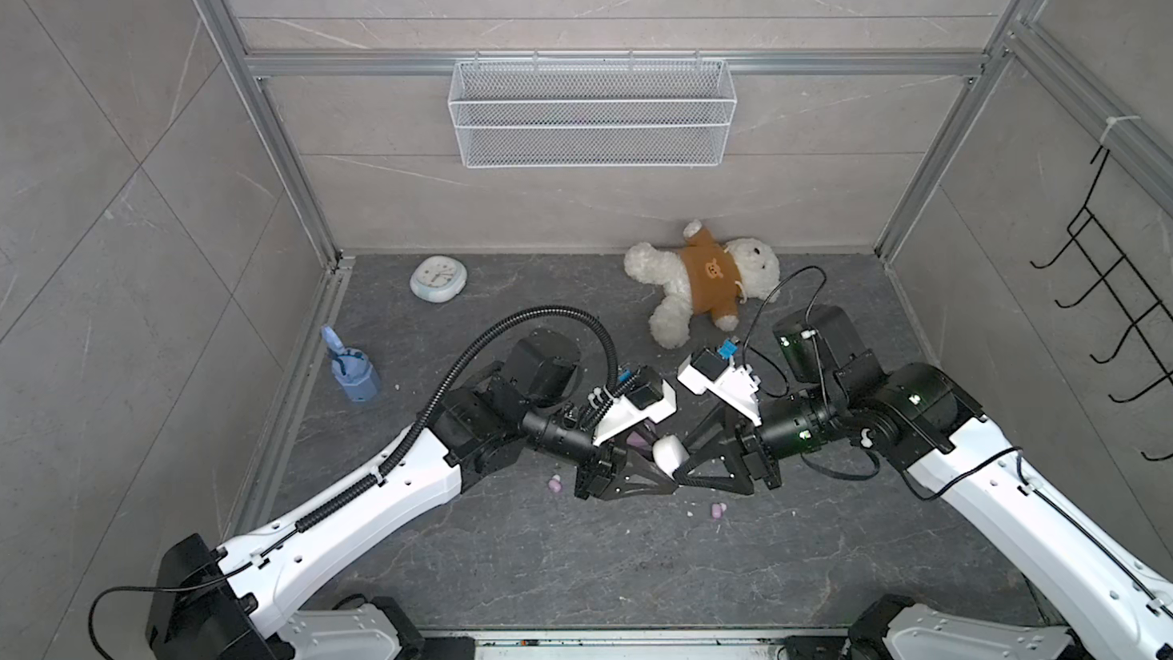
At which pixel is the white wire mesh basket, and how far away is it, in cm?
(500, 112), 91.5 cm
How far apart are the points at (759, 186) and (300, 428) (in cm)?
94.5
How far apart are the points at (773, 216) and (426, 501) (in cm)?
94.1
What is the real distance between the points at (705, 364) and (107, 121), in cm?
74.5
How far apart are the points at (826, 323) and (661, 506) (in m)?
0.473
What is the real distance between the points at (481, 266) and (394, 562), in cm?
58.7
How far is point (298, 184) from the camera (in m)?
1.097
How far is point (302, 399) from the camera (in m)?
1.035
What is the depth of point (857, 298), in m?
1.168
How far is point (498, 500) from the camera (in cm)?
90.1
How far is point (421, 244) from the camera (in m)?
1.256
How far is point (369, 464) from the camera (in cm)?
49.1
